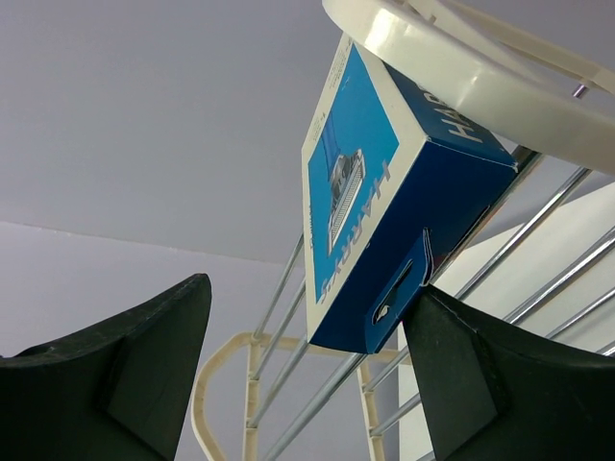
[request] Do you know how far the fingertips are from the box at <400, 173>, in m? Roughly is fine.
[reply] 0.06 meters
